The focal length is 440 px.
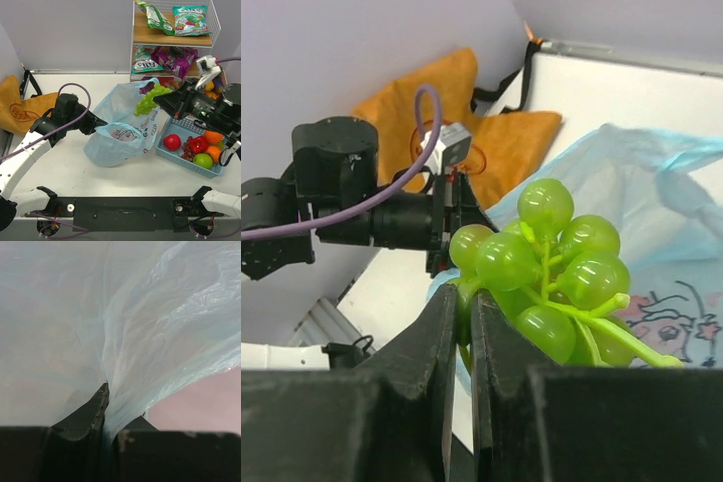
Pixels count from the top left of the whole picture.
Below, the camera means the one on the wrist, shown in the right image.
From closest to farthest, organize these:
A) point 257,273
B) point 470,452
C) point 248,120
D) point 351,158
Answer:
point 351,158
point 257,273
point 470,452
point 248,120

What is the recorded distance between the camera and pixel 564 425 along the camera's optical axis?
33 millimetres

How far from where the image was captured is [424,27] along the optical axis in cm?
82.9

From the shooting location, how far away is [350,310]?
0.861 m

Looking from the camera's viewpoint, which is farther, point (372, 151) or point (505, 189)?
point (505, 189)

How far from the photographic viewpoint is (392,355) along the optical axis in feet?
0.282

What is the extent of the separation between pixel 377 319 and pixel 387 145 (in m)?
0.319

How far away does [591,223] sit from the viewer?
0.156 meters

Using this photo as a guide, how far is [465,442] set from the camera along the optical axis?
2.029 feet

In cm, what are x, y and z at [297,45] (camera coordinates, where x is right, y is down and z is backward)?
(-29.7, -31.3, -69.0)

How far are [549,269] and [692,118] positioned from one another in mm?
673

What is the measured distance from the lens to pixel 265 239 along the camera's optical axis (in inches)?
14.50

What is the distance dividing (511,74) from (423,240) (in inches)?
28.33

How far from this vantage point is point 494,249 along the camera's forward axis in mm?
144

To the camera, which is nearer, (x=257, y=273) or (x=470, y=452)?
(x=257, y=273)

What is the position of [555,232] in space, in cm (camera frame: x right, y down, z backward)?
(2.6, -0.3, -15.4)

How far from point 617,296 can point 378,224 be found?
298 mm
